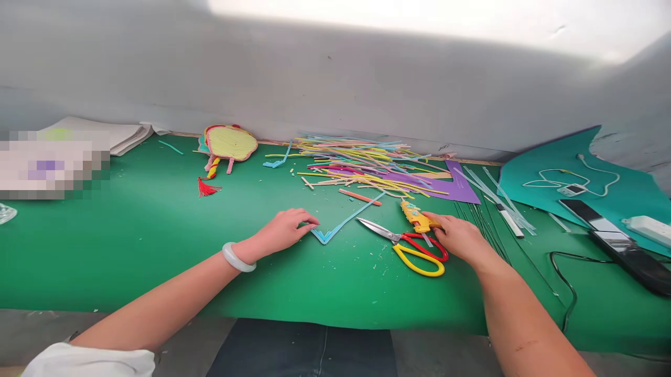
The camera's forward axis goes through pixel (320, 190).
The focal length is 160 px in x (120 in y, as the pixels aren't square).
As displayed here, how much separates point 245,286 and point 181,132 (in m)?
0.692

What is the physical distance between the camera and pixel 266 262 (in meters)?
0.319

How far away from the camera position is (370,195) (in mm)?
451

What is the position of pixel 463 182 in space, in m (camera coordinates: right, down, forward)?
(0.467, -0.036, 0.536)

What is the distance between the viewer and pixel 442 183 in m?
0.519

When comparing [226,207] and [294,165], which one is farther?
[294,165]

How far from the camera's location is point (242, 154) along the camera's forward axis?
0.512 meters

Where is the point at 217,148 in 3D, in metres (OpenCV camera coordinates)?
(-0.296, -0.162, 0.476)

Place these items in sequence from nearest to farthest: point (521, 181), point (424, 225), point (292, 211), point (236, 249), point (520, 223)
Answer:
point (236, 249), point (292, 211), point (424, 225), point (520, 223), point (521, 181)

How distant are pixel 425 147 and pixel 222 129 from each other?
705mm

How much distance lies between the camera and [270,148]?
58.0 centimetres

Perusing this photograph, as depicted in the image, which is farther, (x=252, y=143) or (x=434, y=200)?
(x=252, y=143)

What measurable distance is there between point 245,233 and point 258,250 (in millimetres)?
165

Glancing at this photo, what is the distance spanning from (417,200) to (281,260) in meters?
0.401

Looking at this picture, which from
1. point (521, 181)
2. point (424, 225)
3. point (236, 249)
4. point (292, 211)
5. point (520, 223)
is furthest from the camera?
point (521, 181)

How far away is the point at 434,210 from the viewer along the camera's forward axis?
44.2 centimetres

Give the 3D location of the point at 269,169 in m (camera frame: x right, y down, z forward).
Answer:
(-0.153, -0.083, 0.497)

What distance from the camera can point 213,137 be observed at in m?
0.474

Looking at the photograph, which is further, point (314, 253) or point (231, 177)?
point (231, 177)

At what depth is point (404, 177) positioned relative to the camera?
1.665ft

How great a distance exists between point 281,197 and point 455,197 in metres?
0.502

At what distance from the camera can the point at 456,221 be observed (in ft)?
1.171

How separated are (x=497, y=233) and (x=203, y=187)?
2.536ft
